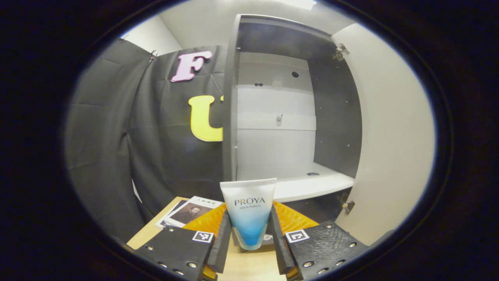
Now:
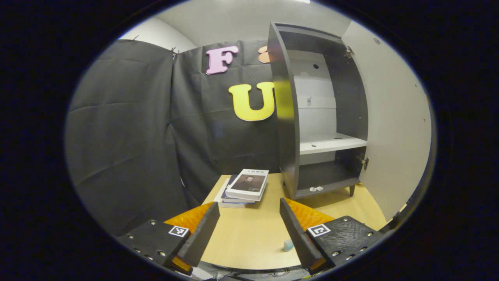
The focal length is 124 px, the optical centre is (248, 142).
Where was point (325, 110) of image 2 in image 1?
[301, 133]
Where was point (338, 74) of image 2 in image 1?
[324, 84]
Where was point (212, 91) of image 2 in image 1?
[172, 101]
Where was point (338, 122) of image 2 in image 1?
[317, 149]
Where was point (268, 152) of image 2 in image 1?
hidden
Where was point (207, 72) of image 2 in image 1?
[172, 79]
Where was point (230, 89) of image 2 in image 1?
[190, 101]
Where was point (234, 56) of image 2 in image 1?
[205, 62]
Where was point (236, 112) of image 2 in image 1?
[191, 129]
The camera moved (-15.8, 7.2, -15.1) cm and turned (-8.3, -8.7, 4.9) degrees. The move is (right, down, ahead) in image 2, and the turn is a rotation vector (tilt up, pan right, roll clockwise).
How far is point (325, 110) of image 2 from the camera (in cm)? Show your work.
In image 1: (301, 133)
Lens distortion: too large to triangulate
Estimated depth ≈ 63.9 cm
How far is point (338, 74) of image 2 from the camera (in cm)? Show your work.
In image 1: (324, 84)
Lens distortion: too large to triangulate
Estimated depth ≈ 47.9 cm
